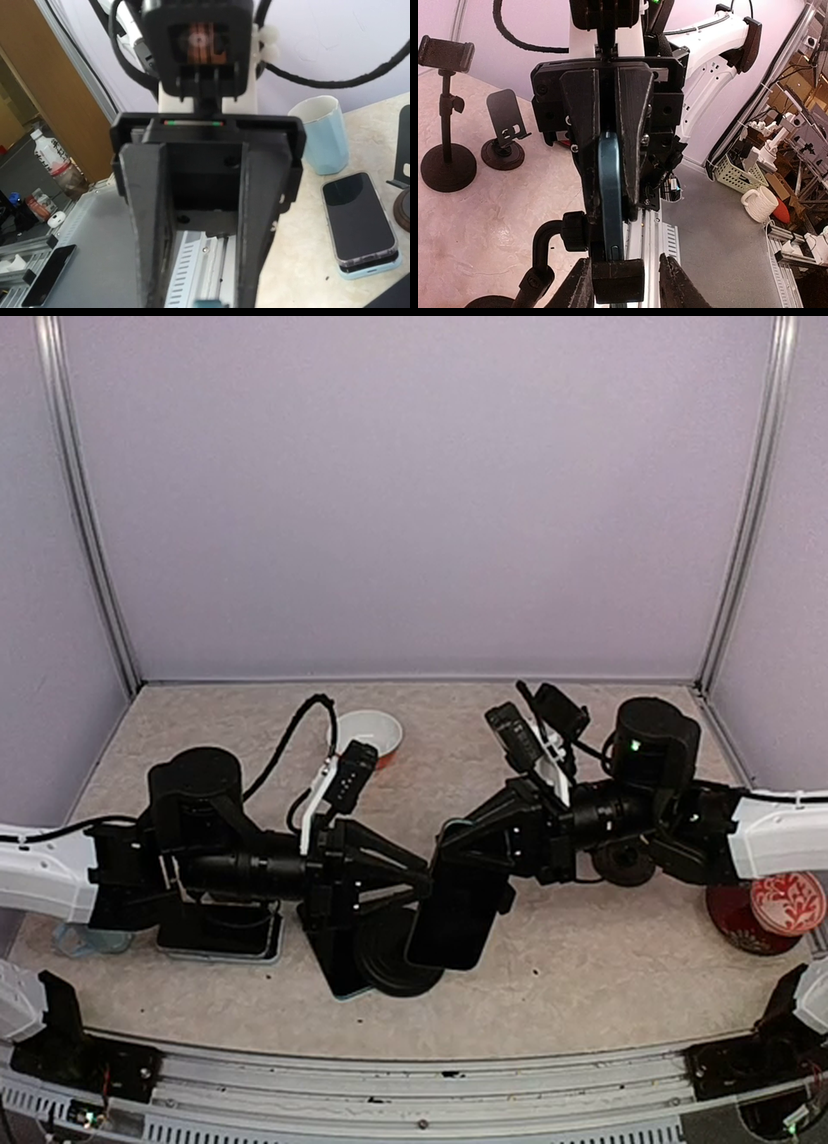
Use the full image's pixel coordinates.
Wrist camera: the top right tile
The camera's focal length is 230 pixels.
Looking at the image, does the tall clamp stand at column 446, row 96 sit to the right of the end effector? Return a boolean.
=> false
gripper has to go right for the small plate stand at column 504, row 122? Return a boolean.
=> false
Would the tall clamp stand at column 446, row 96 remain out ahead of the end effector after it moves 20 inches forward? Return a boolean.
=> false
How far past the fingertips, in the pointing direction, is the small plate stand at column 504, row 122? (Unit: inches)
=> 11.6
Identify whether the end effector should move up or down in the wrist image to point at the tall clamp stand at column 446, row 96.
=> up
In a straight line, how far is the phone at column 609, row 186 from the fingertips? (Unit: inches)
=> 1.6
